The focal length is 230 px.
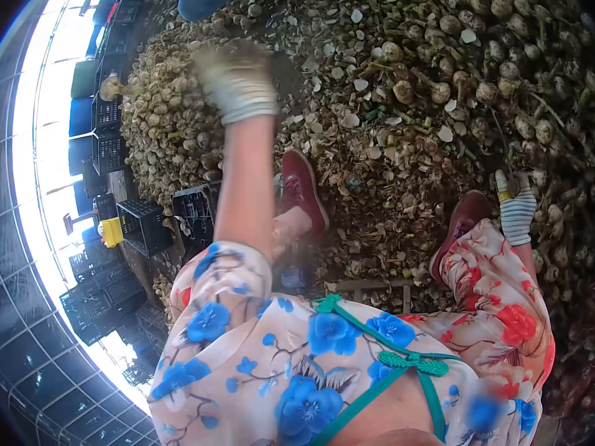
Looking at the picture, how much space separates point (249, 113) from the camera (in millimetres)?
271

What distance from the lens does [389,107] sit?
48.5cm

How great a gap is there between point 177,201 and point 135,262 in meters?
2.071

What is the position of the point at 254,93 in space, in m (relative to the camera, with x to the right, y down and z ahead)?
(-0.058, -0.168, 0.259)

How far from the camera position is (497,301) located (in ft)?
0.579

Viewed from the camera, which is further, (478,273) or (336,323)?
(478,273)

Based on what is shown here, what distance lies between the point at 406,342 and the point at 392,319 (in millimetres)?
35

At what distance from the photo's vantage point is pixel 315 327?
19.9 cm

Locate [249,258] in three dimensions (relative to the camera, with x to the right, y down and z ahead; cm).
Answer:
(-5.8, 4.4, 27.3)

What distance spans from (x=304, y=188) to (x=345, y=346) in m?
0.445

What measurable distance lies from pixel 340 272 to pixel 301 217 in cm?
26.2

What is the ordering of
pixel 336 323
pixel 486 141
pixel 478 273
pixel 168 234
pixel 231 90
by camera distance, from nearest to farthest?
pixel 336 323 < pixel 231 90 < pixel 478 273 < pixel 486 141 < pixel 168 234

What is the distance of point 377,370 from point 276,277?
632 mm

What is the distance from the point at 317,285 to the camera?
0.731m

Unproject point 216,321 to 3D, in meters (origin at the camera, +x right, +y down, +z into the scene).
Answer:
(-0.070, 0.084, 0.176)

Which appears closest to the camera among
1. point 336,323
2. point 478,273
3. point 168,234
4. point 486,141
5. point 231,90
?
point 336,323

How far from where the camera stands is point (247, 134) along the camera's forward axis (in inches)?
11.17

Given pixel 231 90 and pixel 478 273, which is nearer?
pixel 231 90

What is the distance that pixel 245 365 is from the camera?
149mm

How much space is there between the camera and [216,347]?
0.152 m

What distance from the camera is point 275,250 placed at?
1.573ft

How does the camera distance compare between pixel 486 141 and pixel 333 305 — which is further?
pixel 486 141

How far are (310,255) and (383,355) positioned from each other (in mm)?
541
